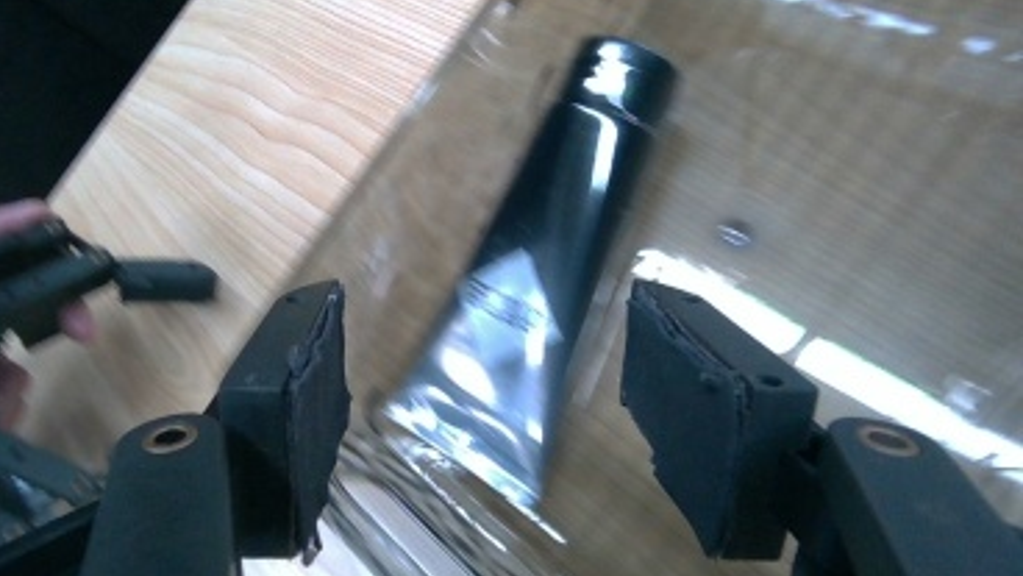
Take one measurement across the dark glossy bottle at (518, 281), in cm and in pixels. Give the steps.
Physical size ≈ 15.1 cm
Endpoints: (460, 459), (598, 39)
Size in the image = √((598 - 460)² + (459 - 39)²) = 442 px
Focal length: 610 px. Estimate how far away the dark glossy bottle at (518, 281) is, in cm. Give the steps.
Depth = focal length · physical size / size in the image = 610 · 15.1 / 442 = 20.8 cm
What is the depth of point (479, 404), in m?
0.209
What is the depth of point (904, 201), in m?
0.178
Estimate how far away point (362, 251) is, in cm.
25.5
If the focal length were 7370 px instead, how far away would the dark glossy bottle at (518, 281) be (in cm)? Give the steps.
Depth = focal length · physical size / size in the image = 7370 · 15.1 / 442 = 251.8 cm
